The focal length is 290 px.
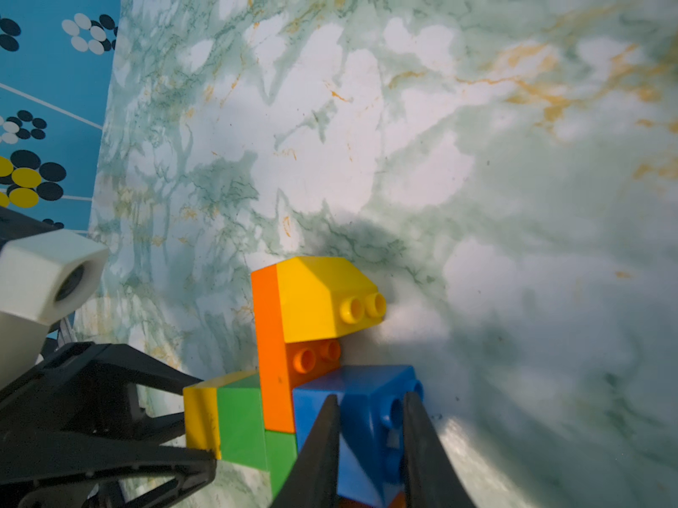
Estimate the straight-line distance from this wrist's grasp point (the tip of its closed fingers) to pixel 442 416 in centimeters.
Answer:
3.2

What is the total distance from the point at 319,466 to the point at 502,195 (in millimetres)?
91

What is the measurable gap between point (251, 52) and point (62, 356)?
210mm

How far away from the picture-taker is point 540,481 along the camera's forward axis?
0.08 m

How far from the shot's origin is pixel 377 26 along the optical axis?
0.424 ft

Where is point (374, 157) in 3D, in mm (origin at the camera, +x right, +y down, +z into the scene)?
(16, -41, 126)

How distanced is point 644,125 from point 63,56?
0.64 m

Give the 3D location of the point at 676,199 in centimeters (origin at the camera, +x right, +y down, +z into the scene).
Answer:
(8.8, -1.3, 6.7)

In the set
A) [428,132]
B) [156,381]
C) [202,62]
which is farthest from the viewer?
[202,62]

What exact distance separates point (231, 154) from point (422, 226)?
0.496 feet

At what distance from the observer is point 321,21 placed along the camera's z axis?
0.15m

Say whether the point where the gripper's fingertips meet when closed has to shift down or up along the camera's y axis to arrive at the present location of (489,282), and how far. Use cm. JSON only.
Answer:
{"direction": "up", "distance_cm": 4.0}

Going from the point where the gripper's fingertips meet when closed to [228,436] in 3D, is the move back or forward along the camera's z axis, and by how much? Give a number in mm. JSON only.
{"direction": "forward", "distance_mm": 42}

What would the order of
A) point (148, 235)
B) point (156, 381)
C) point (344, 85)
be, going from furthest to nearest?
point (148, 235) > point (156, 381) > point (344, 85)

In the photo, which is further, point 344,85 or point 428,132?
point 344,85

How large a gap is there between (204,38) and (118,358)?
23.0 cm

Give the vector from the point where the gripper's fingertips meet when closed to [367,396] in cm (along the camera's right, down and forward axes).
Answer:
(0.1, -0.9, -1.0)

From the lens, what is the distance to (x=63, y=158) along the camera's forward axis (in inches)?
18.43

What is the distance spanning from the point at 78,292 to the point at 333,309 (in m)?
0.13

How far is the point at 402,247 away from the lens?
0.380 ft

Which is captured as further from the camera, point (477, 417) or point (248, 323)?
point (248, 323)

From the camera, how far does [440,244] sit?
0.11 meters

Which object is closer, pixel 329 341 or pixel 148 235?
pixel 329 341

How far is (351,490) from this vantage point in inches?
3.51

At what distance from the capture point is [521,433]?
0.09m

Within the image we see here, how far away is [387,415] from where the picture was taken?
86mm

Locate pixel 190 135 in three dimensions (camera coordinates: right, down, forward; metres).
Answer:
(-0.122, -0.092, 0.244)
